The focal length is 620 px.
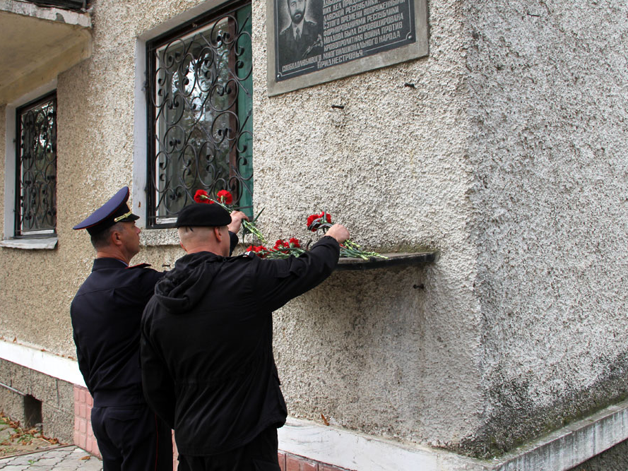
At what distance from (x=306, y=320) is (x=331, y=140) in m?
0.92

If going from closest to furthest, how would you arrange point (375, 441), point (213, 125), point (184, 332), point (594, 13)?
point (184, 332) < point (375, 441) < point (594, 13) < point (213, 125)

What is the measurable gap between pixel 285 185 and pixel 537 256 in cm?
130

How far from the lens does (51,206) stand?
577 cm

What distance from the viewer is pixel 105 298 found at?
294cm

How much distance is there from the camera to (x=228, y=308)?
7.59 feet

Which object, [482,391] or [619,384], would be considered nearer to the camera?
[482,391]

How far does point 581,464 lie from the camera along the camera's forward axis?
2944 millimetres

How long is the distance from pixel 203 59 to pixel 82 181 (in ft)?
5.18

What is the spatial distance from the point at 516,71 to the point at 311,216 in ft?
3.74

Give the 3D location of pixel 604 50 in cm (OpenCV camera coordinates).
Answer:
(158, -101, 336)

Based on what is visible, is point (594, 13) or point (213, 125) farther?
point (213, 125)

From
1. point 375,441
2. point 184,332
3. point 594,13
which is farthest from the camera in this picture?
point 594,13

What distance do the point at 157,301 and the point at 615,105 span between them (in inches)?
104

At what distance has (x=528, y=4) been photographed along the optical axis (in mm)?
2905

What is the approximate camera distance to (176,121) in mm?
4333

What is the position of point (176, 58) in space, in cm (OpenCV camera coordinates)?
(-96, -123, 435)

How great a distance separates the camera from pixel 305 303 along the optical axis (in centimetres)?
320

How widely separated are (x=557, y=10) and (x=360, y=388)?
2.09 m

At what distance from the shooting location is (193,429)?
239 cm

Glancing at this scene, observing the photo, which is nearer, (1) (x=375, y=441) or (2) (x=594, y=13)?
(1) (x=375, y=441)

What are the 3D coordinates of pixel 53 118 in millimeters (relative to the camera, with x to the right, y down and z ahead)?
(-2435, -1090, 5855)

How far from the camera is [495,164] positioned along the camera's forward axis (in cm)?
263
